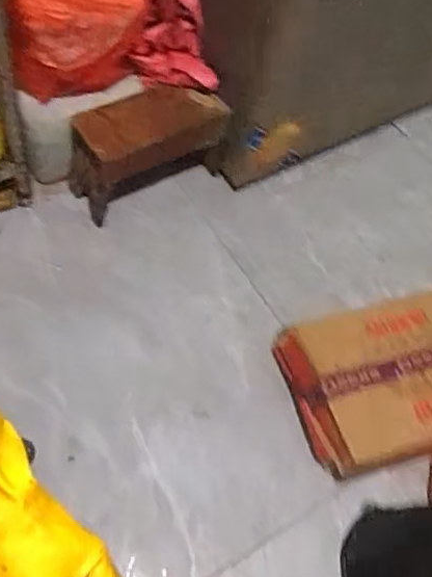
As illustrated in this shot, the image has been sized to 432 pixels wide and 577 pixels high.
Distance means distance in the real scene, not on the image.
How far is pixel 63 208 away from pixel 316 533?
1195 millimetres

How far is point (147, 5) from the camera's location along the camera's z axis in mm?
1712

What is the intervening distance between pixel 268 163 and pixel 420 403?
0.988 meters

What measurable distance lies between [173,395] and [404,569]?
2.180ft

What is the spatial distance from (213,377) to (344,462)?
0.393 meters

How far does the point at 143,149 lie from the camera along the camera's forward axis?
5.816 feet

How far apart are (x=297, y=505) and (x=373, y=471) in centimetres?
20.1

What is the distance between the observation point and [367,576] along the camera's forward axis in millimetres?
1355

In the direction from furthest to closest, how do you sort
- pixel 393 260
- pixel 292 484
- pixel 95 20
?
pixel 393 260
pixel 95 20
pixel 292 484

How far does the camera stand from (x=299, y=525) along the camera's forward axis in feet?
4.665

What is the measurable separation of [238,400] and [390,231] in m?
0.943

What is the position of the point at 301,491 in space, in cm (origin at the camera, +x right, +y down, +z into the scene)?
(20.4, 48.8, 146.9)

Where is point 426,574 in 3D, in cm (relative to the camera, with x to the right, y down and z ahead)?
(44.4, 60.6, 130.9)

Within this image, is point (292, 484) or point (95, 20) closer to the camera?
point (292, 484)

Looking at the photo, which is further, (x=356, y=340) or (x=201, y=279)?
(x=201, y=279)

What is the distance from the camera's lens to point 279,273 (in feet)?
6.006

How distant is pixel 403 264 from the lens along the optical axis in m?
1.803

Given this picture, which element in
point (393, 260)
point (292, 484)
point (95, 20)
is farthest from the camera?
point (393, 260)

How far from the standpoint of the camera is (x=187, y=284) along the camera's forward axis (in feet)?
5.762

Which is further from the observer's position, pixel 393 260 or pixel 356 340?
pixel 393 260

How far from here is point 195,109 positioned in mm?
1878

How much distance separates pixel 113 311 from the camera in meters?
1.698

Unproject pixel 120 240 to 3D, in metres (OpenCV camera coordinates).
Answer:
(-0.296, -0.148, 1.851)
